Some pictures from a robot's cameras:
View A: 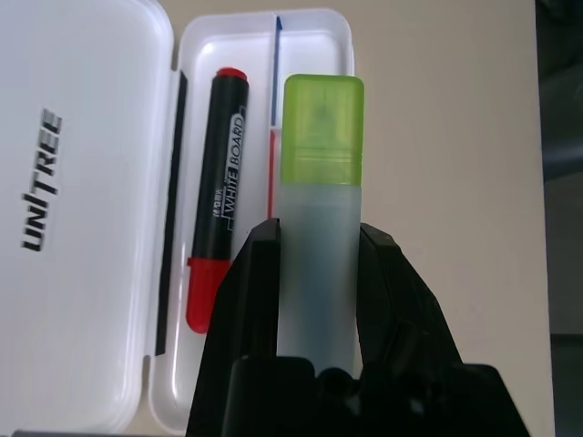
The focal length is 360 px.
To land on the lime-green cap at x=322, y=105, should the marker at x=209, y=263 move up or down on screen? Up.
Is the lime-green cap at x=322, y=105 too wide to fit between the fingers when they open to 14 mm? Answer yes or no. Yes.
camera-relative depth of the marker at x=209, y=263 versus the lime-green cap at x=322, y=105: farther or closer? Farther.
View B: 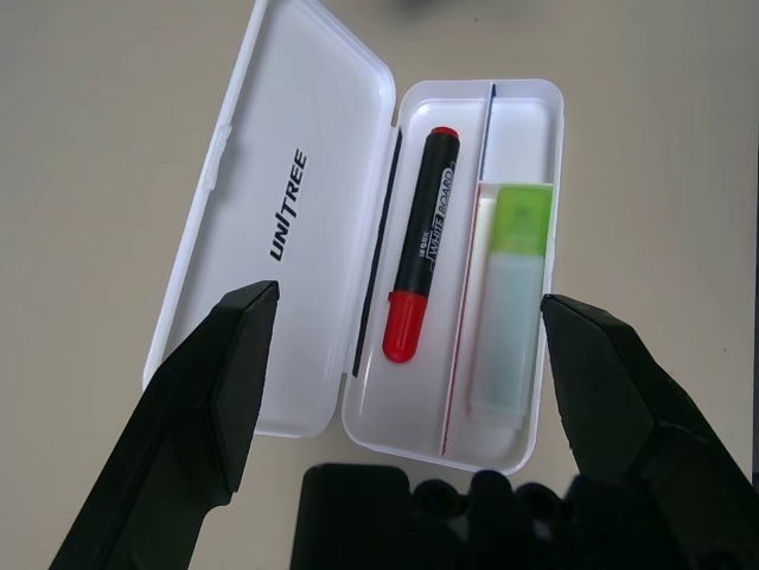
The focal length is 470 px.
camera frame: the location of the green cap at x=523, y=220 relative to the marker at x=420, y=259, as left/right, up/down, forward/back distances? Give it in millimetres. 50 mm to the right, 19 mm up, 4 mm back.
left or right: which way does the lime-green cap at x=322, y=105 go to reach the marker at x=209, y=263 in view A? Left.
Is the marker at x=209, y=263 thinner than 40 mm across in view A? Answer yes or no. Yes.
